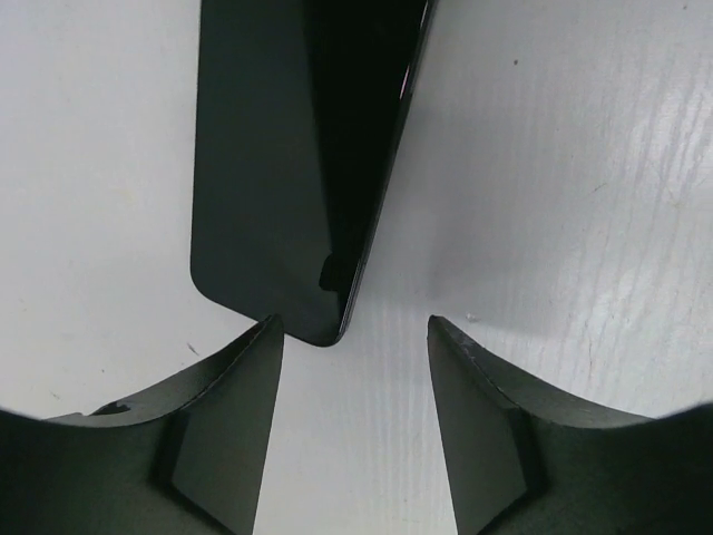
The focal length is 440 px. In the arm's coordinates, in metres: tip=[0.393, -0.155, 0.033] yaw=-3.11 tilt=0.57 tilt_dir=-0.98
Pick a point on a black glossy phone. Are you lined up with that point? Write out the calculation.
Black glossy phone: at (305, 80)
Going straight down, the gripper lands at: (371, 301)
Offset right in the image ≈ -0.021 m
Offset up in the image ≈ 0.076 m
Image right, in the arm's axes = (cos(yaw), sin(yaw)) = (cos(-3.11), sin(-3.11)) = (-1.000, -0.032)
Image up, in the arm's axes = (-sin(yaw), cos(yaw)) = (0.032, -1.000)
Move = offset right · image right + offset up · image up = -0.021 · (-1.000, -0.032) + 0.076 · (0.032, -1.000) = (0.023, -0.075) m
Target = tip + move = (0.393, -0.155) + (0.023, -0.075) = (0.416, -0.230) m
Distance to move = √(0.023² + (-0.075)²) = 0.078 m
Lined up (within 0.02 m)? 0.078 ≥ 0.02, so no
